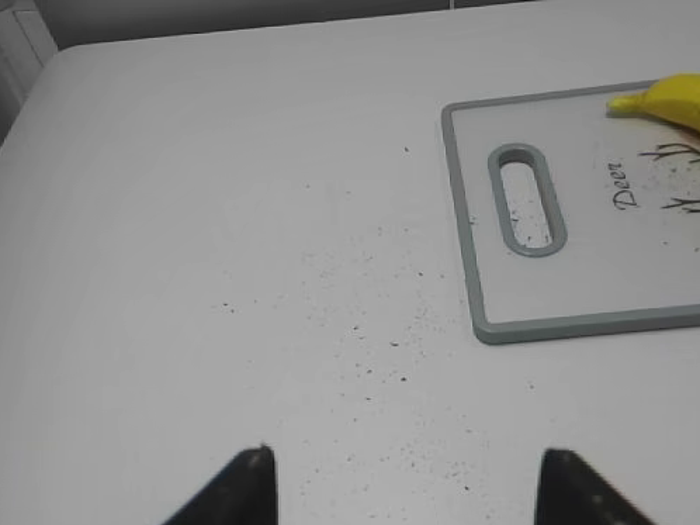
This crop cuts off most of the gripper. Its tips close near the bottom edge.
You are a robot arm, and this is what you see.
the slot handle at (x=526, y=197) distance to camera: 18.5 in.
the slot handle at (x=526, y=197) horizontal side vs hand: Right.
the board at (x=600, y=321) depth along approach from fingertips: 10.5 in.
the board at (x=600, y=321) left-right relation to gripper: Right.
